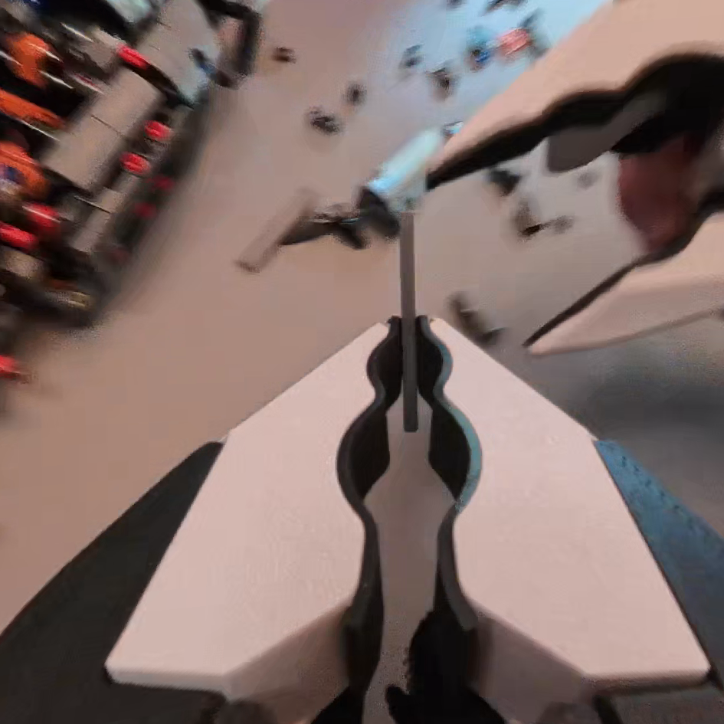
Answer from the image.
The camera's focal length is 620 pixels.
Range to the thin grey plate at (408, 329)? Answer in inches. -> 5.1 inches.
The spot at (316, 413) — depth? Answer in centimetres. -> 10.2 centimetres.
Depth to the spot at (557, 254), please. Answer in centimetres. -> 31.7 centimetres.
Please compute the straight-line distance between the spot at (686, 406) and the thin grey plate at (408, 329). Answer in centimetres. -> 21.9 centimetres.
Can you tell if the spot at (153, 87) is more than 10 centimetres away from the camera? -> Yes.
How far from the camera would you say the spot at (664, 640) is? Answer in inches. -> 2.5 inches.
